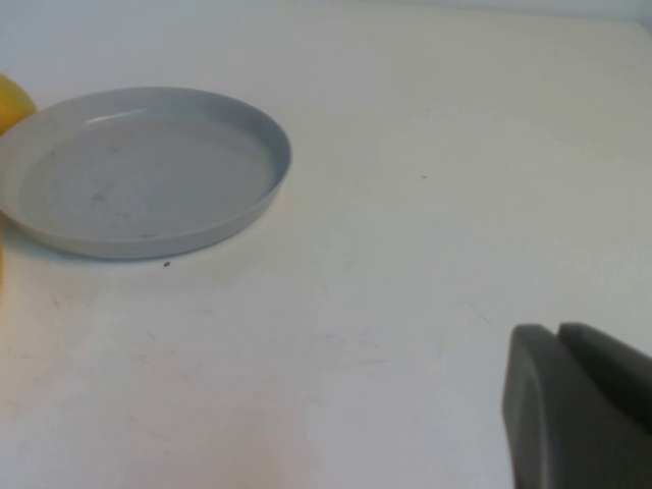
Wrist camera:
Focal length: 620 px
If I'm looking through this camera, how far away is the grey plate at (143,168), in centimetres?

41.7

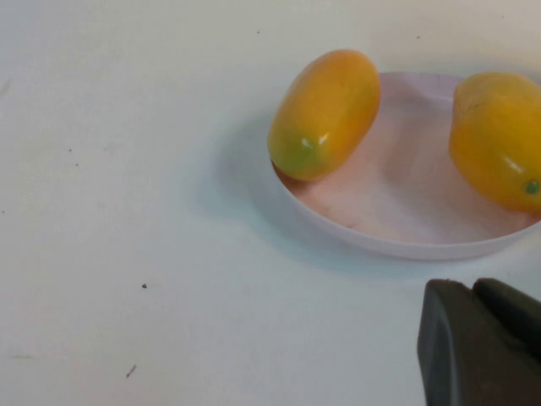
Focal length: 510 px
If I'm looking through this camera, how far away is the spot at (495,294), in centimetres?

10.1

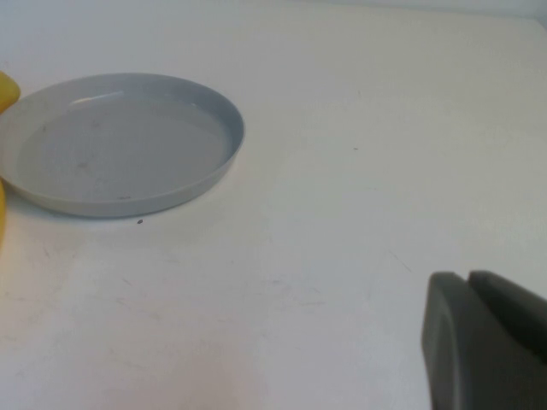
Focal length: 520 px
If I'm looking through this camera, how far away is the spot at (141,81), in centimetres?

47.1

